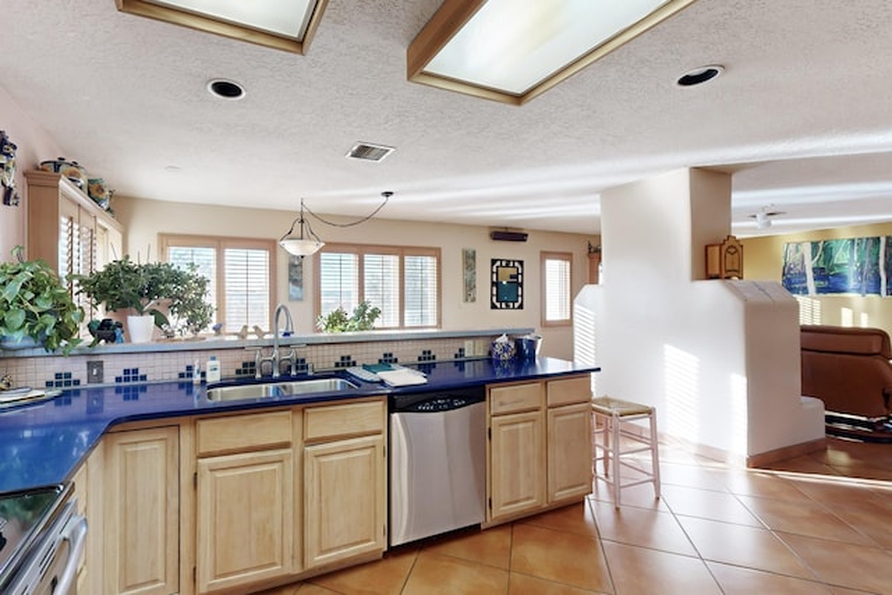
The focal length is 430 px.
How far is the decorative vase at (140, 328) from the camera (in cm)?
231.2
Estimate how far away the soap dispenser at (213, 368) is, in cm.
225.0
